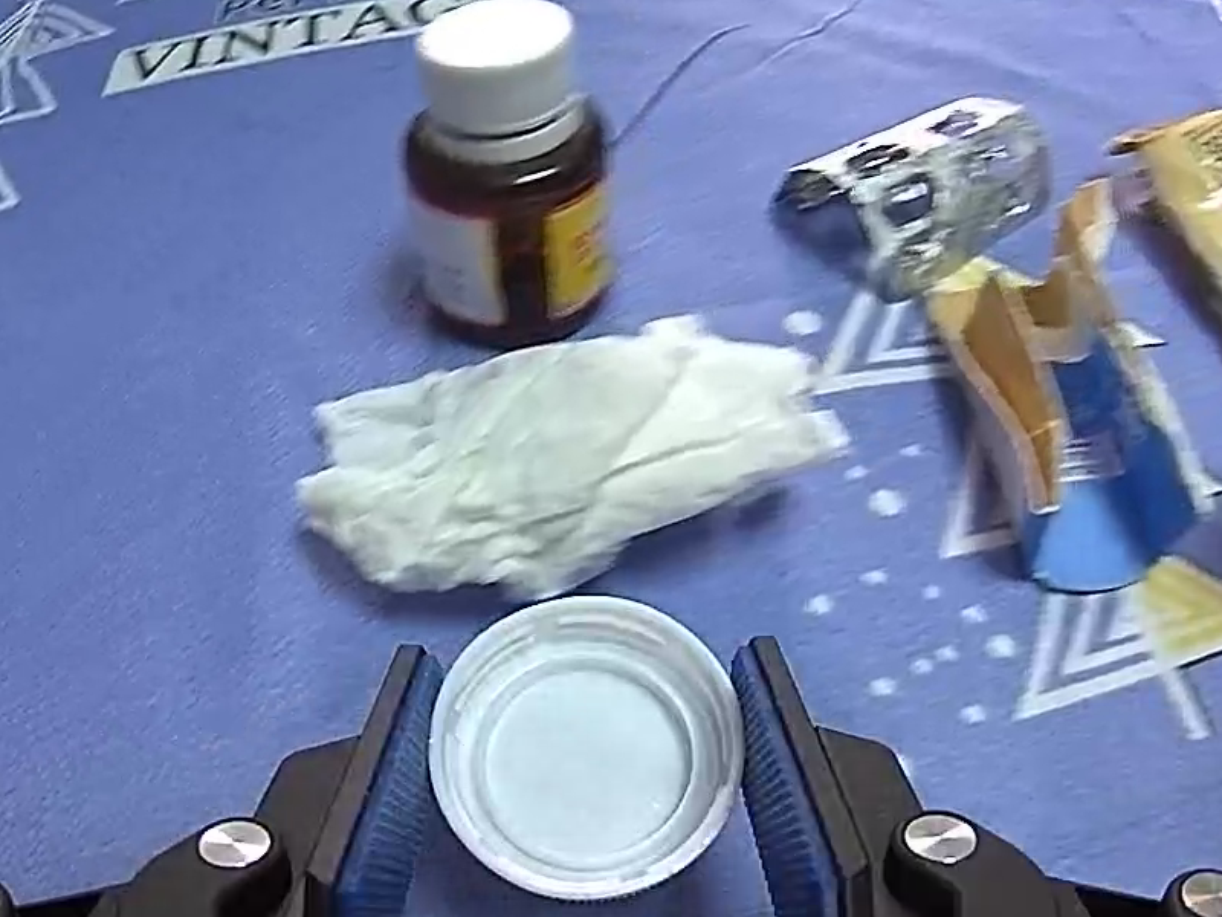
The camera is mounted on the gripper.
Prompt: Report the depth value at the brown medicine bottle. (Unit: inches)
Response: 6.9 inches

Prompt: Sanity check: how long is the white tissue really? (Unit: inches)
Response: 3.5 inches

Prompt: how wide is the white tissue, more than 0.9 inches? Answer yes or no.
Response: Yes

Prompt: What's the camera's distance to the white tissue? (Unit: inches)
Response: 6.0 inches

